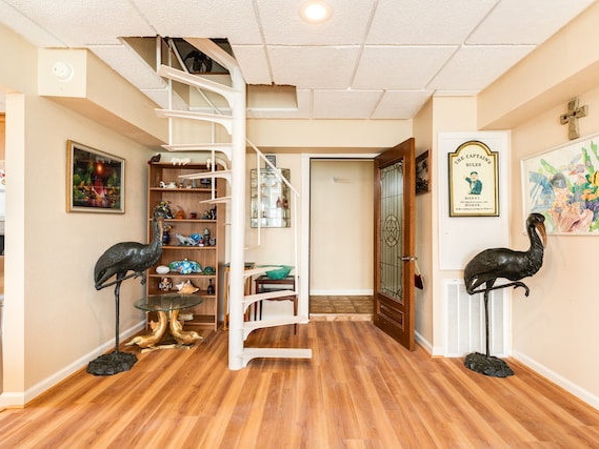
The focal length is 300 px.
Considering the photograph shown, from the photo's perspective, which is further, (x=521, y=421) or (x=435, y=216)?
(x=435, y=216)

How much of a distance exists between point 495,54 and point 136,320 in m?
4.34

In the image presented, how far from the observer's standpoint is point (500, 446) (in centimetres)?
169

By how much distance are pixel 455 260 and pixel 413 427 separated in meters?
1.60

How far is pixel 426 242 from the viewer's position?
10.2 feet

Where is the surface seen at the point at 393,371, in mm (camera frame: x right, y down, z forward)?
(817, 1283, 2579)

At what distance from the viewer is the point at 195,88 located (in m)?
3.48

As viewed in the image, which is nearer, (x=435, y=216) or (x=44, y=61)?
(x=44, y=61)

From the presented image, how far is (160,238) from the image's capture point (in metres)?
2.79

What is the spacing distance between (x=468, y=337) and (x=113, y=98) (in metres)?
3.92

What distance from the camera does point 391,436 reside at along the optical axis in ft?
5.84

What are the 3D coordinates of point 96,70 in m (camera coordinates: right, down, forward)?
(-1.60, -1.21, 2.42)

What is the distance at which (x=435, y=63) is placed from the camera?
231 centimetres

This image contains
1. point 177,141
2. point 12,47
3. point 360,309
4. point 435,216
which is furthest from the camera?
point 360,309

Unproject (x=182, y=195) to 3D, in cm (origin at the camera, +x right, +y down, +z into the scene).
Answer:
(-148, -37, 384)

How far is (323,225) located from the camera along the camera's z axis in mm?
5446

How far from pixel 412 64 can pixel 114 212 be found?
3.09 metres

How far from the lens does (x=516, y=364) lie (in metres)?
2.69

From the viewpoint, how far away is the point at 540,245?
89.2 inches

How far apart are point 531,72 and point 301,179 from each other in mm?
2532

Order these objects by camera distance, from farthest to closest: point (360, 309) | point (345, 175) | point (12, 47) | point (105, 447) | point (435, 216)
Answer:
point (345, 175) > point (360, 309) > point (435, 216) > point (12, 47) > point (105, 447)

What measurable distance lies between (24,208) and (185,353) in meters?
1.79
